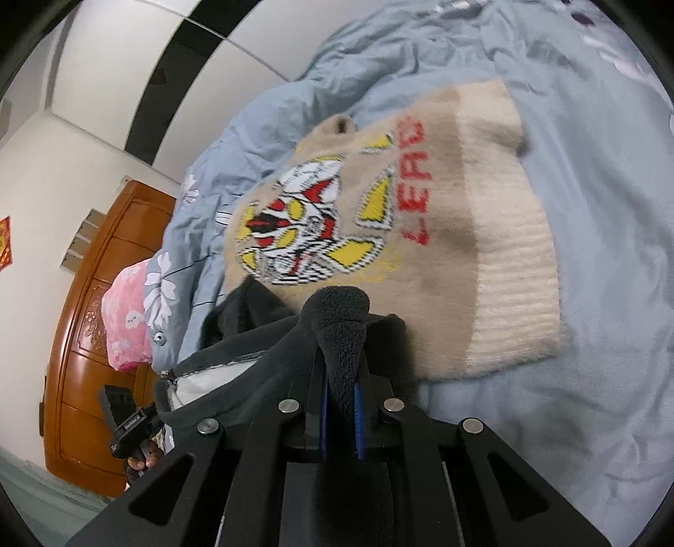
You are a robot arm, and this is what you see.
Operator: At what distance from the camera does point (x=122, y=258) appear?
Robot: About 102.6 cm from the camera.
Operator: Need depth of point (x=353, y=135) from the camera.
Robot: About 31.1 cm.
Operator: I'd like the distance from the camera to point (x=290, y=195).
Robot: The depth is 29.6 cm.
